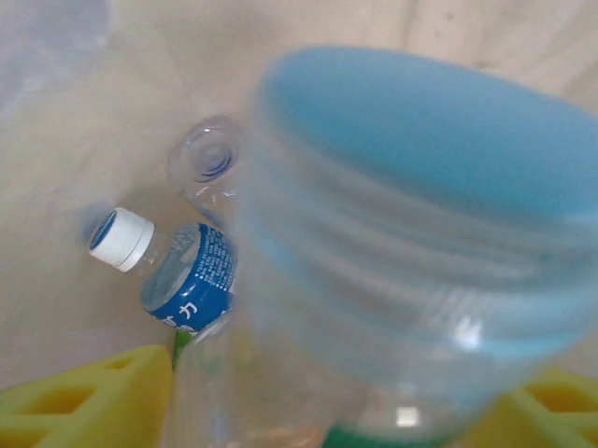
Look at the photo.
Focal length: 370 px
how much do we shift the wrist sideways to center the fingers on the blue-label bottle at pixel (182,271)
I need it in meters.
left 0.063
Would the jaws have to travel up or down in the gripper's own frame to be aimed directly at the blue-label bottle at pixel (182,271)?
down
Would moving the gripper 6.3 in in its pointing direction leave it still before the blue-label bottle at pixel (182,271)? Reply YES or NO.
NO
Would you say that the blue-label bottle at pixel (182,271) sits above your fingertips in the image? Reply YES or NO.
YES
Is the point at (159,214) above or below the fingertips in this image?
above
